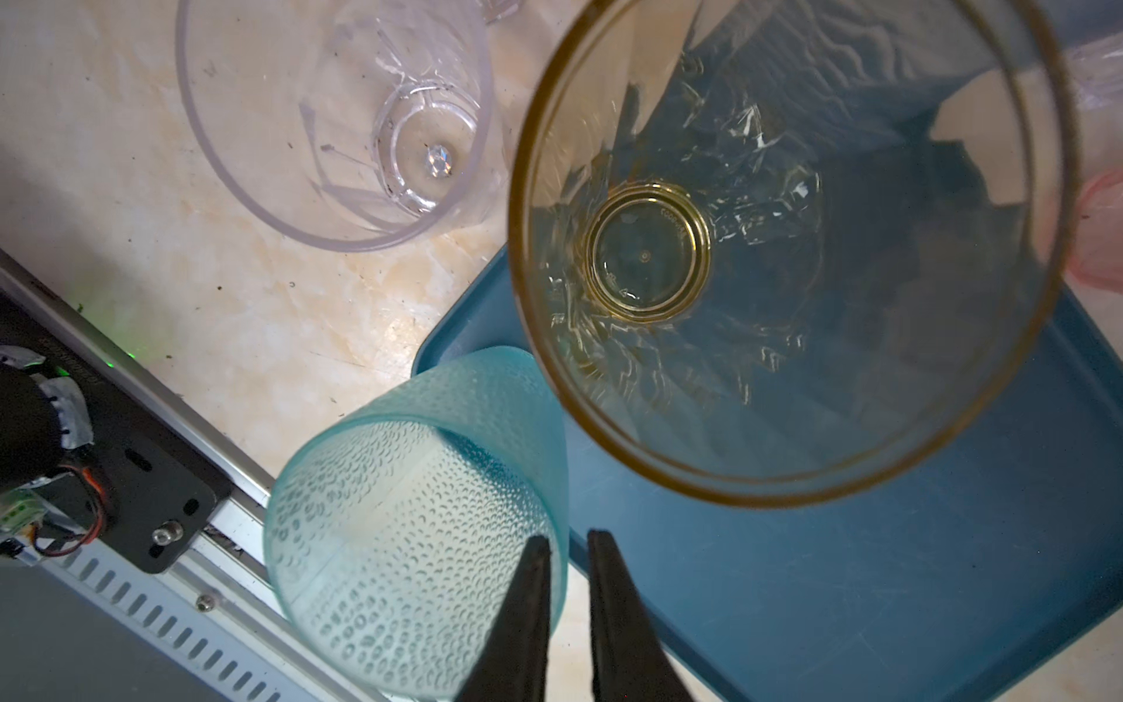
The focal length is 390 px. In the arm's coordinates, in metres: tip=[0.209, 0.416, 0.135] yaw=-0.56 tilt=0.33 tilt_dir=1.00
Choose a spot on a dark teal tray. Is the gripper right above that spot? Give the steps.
Dark teal tray: pixel (910, 591)
Where the gripper would land: (565, 413)
Gap right in the image ≈ 0.208 m
Gap up in the image ≈ -0.103 m
Image right, in the arm's axes = (cos(yaw), sin(yaw)) = (cos(-0.56), sin(-0.56)) = (0.847, -0.531)
Image up, in the arm's axes = (-sin(yaw), cos(yaw)) = (0.531, 0.847)
Move = gap right · image right + gap up · image up = 0.208 · (0.847, -0.531) + (-0.103) · (0.531, 0.847) = (0.121, -0.198) m
Goal = tip + move = (0.209, 0.416) + (0.121, -0.198) = (0.330, 0.218) m
Distance to move = √(0.121² + (-0.198)²) = 0.232 m
Lined up (within 0.02 m)? 0.232 ≥ 0.02, so no
